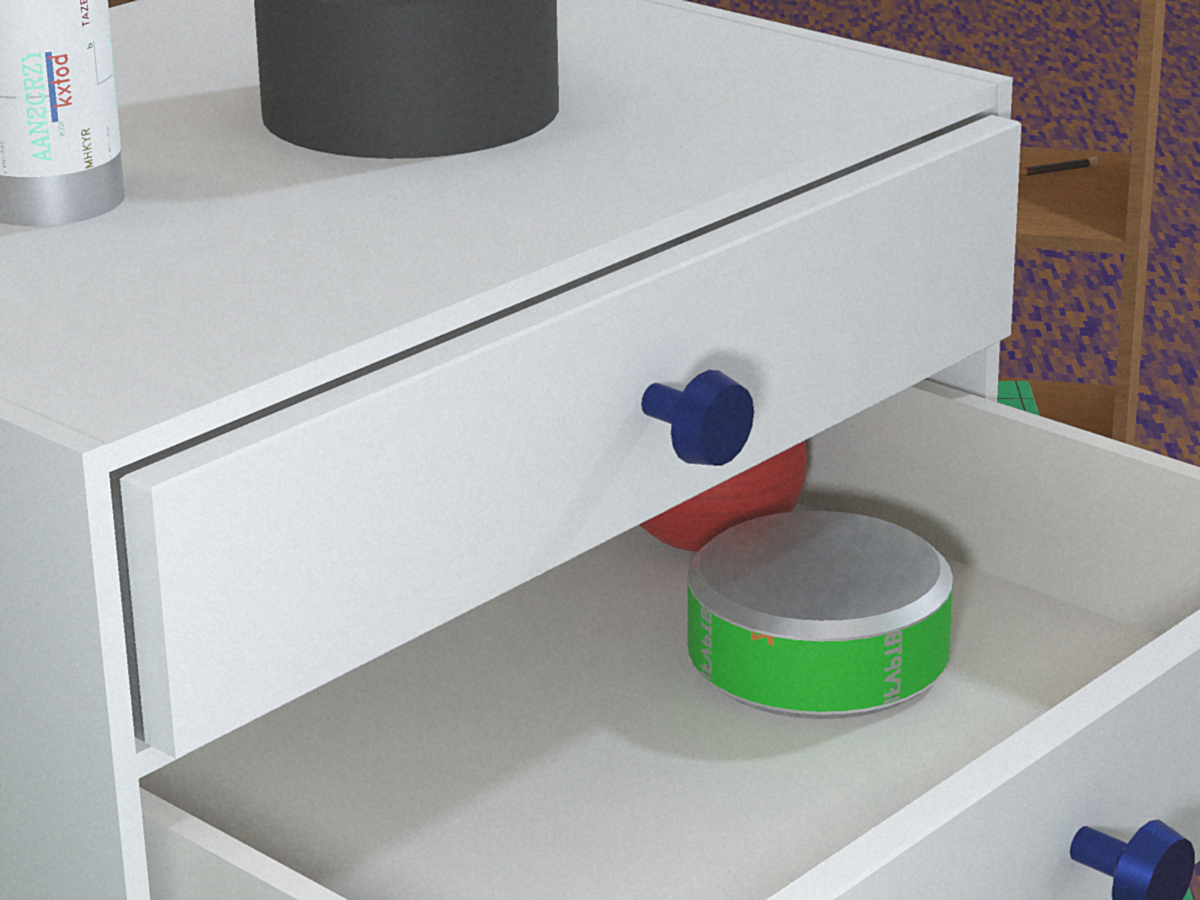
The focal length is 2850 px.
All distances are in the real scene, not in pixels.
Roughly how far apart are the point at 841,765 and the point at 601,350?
162mm

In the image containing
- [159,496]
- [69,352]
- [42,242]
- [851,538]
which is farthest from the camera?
[851,538]

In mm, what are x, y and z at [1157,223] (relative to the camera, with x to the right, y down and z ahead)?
(765, -311, 3911)

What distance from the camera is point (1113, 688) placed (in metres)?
0.76

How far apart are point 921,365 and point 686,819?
0.17 meters

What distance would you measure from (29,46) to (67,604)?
0.592 ft

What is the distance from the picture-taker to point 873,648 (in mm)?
882

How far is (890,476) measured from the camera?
999mm

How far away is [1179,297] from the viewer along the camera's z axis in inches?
144.31

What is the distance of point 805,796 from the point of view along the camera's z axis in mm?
854

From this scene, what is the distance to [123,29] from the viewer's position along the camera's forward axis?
1.00 metres

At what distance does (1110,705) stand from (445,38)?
283mm

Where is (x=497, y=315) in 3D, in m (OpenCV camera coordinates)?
(-0.035, -0.046, 0.975)

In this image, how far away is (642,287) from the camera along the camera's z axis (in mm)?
801

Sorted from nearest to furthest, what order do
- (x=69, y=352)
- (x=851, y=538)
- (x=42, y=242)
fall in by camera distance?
(x=69, y=352)
(x=42, y=242)
(x=851, y=538)

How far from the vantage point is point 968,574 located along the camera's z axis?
3.223ft

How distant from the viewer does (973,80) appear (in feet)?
3.06

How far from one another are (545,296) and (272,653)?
0.944 ft

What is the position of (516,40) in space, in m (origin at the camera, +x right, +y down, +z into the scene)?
(-0.026, -0.125, 0.872)

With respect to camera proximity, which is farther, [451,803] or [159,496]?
[451,803]

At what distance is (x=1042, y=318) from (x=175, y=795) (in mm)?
2846

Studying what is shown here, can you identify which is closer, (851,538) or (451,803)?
(451,803)

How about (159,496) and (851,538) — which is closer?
(159,496)
